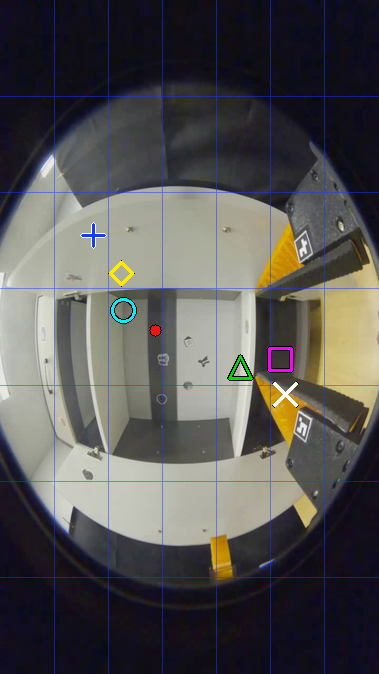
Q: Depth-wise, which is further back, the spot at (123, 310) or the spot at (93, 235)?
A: the spot at (123, 310)
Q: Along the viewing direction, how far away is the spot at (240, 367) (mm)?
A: 513 mm
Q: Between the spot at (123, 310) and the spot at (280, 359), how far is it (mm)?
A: 698 mm
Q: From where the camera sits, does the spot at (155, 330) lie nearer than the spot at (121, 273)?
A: nope
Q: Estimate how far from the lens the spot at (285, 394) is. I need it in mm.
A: 96 mm
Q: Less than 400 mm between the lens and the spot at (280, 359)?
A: nope
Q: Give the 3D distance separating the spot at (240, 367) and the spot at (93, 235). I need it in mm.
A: 526 mm
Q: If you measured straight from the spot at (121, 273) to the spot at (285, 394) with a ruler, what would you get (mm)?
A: 284 mm
